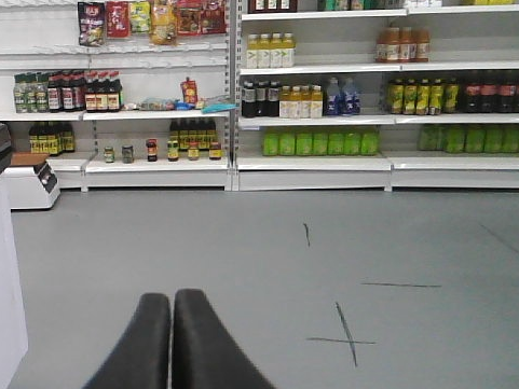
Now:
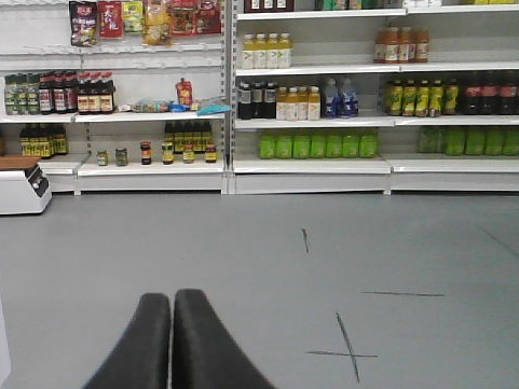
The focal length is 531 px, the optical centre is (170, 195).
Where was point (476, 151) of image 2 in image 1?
[475, 149]
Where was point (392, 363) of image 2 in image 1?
[389, 349]
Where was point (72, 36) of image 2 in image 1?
[80, 36]
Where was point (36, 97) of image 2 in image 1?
[45, 96]
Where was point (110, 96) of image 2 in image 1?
[117, 95]
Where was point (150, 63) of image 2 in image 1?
[156, 62]
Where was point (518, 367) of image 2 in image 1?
[510, 354]
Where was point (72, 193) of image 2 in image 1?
[80, 189]
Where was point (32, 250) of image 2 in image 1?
[42, 243]
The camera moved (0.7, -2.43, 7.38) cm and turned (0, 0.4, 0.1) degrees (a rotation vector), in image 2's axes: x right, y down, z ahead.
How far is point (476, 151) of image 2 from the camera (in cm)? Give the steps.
Same point in image 1: (475, 149)
Lens distortion: small
Without the rotation = (475, 149) rotated by (0, -0.4, -0.1) degrees = (470, 149)
Parallax in x = 470 - 476 = -6 px, too small to triangulate
Depth ≈ 315.8 cm
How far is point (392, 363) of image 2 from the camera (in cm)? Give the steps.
Same point in image 1: (389, 349)
Lens distortion: small
Without the rotation = (389, 349) rotated by (0, -0.4, -0.1) degrees = (385, 348)
Parallax in y = 348 - 363 = -15 px
Pixels from centre = 348 - 195 = 153 px
Depth = (focal length · move down - pixels from centre · move ahead) / parallax = (531 · (-2.43) - 153 · 7.38) / (-15) = (-1290.33 - 1129.14) / (-15) = -2419.47 / (-15) = 161.3 cm
